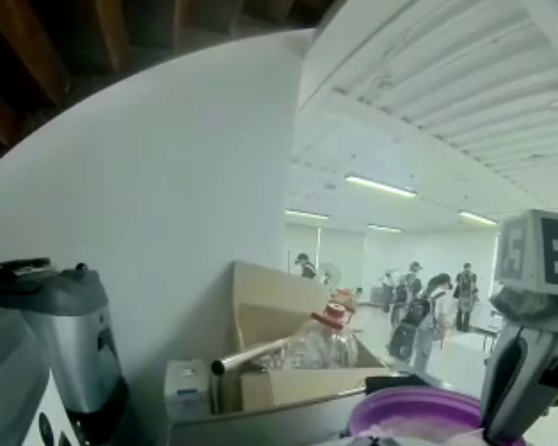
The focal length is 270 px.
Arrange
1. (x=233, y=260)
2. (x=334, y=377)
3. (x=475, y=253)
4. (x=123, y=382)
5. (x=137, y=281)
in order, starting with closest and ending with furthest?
1. (x=334, y=377)
2. (x=123, y=382)
3. (x=137, y=281)
4. (x=233, y=260)
5. (x=475, y=253)

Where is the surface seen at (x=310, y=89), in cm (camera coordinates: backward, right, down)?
(-196.6, 17.9, -96.3)

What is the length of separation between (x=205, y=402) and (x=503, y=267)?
99.6 cm

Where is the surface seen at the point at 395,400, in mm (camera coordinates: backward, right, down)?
(-232, 121, 194)

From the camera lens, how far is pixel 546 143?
1839mm

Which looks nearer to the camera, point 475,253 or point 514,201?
point 514,201

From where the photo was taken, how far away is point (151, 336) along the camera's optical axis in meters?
1.223

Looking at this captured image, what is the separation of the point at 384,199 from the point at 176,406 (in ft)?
14.502

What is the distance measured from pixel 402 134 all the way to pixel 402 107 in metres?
0.294

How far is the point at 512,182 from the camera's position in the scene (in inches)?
113.98

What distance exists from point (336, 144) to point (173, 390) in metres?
2.977

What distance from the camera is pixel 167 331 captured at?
1.252m

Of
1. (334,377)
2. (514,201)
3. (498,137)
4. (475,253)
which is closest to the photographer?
(334,377)

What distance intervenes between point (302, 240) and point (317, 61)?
3999 mm

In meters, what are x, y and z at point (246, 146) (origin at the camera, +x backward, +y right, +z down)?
(-1.444, -0.170, -0.384)

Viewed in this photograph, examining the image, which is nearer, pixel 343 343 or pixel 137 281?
pixel 343 343

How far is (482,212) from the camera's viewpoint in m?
4.196

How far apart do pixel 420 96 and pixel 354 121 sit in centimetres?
58.3

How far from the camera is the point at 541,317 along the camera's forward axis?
0.410ft

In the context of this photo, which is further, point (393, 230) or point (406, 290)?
point (393, 230)

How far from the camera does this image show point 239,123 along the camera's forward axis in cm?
143.2

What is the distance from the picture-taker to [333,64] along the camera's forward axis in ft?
5.411

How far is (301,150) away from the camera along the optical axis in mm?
3538
